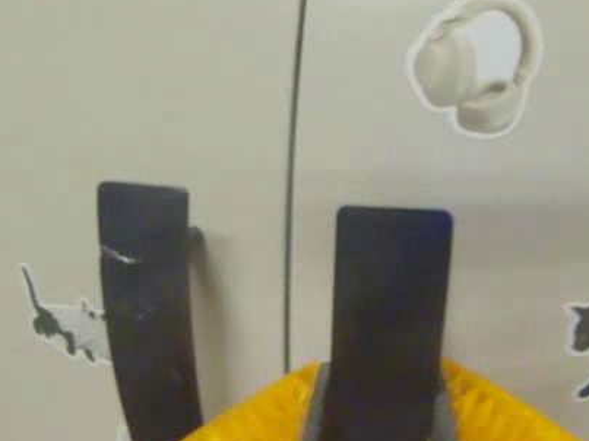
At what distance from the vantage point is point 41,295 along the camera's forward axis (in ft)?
0.65

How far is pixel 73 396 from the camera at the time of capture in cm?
20.3

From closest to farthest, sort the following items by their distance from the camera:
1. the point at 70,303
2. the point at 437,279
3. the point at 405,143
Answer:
the point at 437,279, the point at 405,143, the point at 70,303

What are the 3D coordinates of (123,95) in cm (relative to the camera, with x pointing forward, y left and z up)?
(17.3, 7.0, 5.4)

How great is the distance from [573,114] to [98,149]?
0.18m

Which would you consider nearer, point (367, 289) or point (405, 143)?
point (367, 289)

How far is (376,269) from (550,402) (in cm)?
10.7

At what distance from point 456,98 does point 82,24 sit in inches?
6.38

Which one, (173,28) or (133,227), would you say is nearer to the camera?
(133,227)

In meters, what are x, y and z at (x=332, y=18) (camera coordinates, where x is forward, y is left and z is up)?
(0.151, -0.011, 0.080)

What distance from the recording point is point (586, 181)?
13.7cm

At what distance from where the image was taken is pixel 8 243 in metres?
0.20

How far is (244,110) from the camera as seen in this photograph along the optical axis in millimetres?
162

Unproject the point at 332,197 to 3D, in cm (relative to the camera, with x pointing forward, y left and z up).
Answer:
(15.8, -1.3, 0.9)

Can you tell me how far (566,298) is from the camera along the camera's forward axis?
14.5 cm

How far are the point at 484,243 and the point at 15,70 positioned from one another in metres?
0.22

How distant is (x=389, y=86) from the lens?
0.15 m

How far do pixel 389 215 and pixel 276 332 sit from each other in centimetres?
7.9

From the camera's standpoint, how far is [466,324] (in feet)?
0.51

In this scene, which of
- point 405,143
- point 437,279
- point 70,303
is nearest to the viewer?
point 437,279

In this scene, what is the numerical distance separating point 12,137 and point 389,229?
0.18 m

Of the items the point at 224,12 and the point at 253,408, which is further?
the point at 224,12

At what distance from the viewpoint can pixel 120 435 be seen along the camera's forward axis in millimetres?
200
